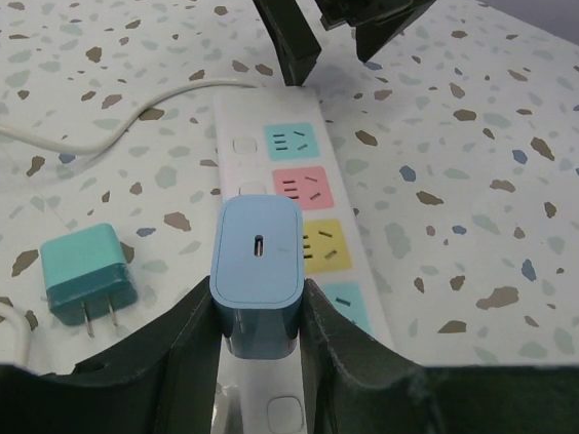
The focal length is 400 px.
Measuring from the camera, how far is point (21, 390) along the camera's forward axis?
0.038 metres

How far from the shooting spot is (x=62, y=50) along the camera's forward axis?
1.186ft

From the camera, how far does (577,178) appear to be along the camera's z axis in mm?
315

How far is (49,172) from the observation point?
27.8cm

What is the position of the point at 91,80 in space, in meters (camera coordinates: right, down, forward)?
(-0.170, -0.117, 0.340)

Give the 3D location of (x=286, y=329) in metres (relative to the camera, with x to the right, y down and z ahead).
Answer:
(-0.001, 0.035, 0.122)

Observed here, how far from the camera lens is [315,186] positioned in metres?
0.250

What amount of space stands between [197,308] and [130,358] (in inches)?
1.34

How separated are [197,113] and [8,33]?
0.215 m

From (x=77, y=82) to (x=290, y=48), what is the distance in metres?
0.199

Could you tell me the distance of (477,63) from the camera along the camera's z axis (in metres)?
0.400

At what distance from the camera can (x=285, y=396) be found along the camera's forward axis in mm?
204

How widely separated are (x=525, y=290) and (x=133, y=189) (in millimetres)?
266

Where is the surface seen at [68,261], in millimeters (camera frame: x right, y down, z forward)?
(-119, 24, 211)

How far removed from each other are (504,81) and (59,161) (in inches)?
15.60

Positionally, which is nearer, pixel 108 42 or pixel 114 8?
pixel 108 42

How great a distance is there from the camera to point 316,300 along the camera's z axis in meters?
0.117

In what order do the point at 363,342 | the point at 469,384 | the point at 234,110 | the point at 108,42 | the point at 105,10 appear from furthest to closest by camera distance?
the point at 105,10, the point at 108,42, the point at 234,110, the point at 363,342, the point at 469,384

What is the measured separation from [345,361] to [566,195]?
12.01 inches

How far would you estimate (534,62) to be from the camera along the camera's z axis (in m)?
0.408

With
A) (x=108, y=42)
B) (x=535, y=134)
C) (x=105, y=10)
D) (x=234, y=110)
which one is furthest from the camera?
(x=105, y=10)

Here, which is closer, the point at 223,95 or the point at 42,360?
the point at 42,360

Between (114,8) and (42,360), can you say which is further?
(114,8)
